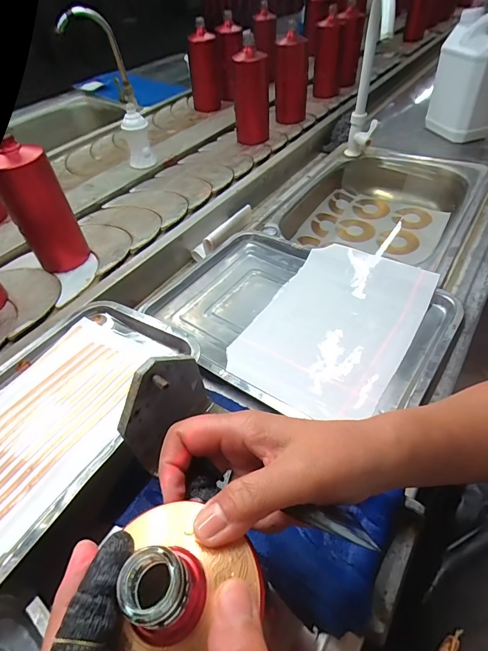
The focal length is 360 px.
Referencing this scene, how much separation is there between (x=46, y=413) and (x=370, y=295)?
17.23 inches

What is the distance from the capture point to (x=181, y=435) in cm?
21.4

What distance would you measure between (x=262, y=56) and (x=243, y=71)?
0.170 feet

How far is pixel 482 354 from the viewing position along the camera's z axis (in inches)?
44.46

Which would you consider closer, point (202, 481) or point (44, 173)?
point (202, 481)

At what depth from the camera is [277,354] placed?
1.538 feet

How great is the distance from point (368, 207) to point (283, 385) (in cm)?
54.7

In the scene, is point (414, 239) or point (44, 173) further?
point (414, 239)

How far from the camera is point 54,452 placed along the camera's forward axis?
0.364m

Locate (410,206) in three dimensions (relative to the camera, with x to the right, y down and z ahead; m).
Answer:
(0.355, -0.254, 0.781)

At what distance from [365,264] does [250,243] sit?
0.201m

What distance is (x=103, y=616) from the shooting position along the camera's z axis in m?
0.142

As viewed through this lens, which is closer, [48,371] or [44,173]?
[48,371]

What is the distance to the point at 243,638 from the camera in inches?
5.40

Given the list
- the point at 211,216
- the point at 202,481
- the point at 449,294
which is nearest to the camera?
the point at 202,481

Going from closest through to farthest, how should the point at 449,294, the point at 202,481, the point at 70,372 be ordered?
the point at 202,481, the point at 70,372, the point at 449,294

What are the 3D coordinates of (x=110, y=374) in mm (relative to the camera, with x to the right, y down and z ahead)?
(-156, 57, 426)

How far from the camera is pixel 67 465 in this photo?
0.351m

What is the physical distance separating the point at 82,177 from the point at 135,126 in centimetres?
23.2

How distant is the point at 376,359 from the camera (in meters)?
0.455

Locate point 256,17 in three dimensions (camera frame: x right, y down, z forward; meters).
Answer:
(0.047, -1.195, 1.416)

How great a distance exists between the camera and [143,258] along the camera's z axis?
1.941 ft

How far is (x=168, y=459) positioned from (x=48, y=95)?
180.8 cm
